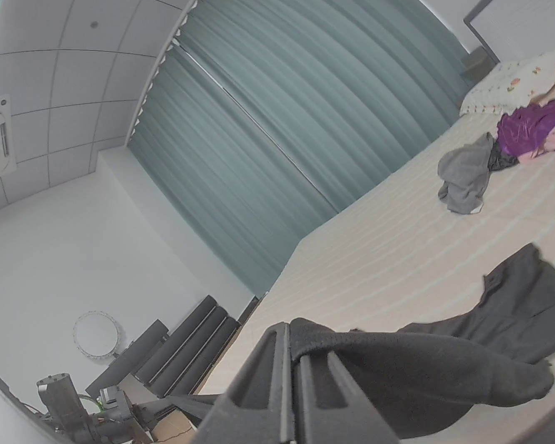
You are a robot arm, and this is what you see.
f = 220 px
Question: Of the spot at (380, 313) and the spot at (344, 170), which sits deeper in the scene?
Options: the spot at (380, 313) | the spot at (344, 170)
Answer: the spot at (344, 170)

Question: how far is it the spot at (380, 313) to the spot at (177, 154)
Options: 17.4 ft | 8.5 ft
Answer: 8.5 ft

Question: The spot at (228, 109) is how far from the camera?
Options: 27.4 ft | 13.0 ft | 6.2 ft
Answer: 6.2 ft

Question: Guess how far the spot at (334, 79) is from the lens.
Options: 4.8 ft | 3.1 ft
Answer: 4.8 ft

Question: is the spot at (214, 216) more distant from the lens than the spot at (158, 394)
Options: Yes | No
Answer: Yes

